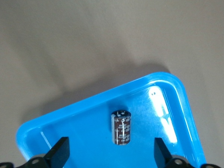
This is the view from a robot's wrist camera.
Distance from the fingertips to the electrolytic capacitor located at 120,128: 46 mm.
